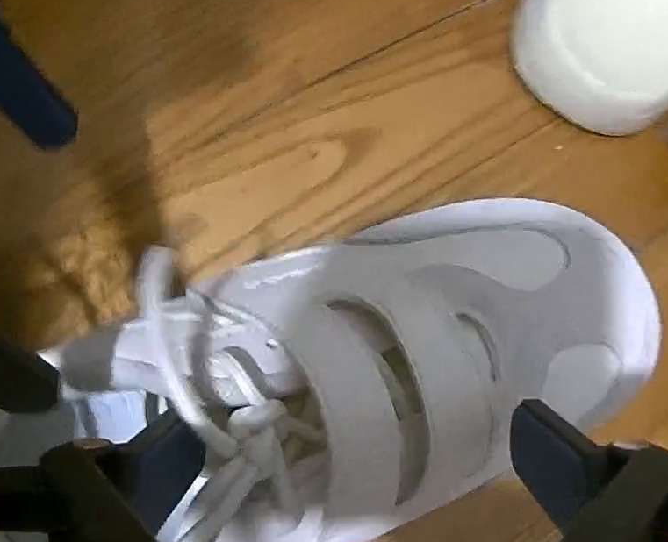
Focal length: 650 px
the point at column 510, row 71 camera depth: 28 centimeters
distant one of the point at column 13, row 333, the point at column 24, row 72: the point at column 13, row 333
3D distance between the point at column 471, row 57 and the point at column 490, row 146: 4 centimeters
